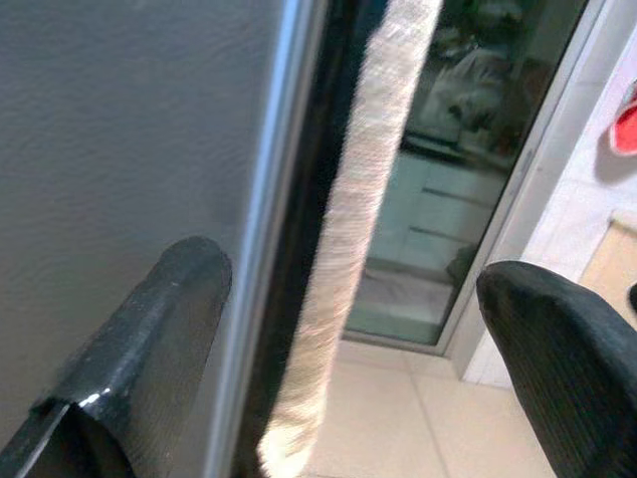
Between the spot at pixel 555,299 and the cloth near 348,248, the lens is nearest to the spot at pixel 555,299.
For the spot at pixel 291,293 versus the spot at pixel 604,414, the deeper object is the spot at pixel 291,293.
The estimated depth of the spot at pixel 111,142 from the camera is eleven centimetres.
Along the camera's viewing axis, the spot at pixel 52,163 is eleven centimetres out.
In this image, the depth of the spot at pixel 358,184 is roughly twelve centimetres.
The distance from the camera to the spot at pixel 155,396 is six centimetres.
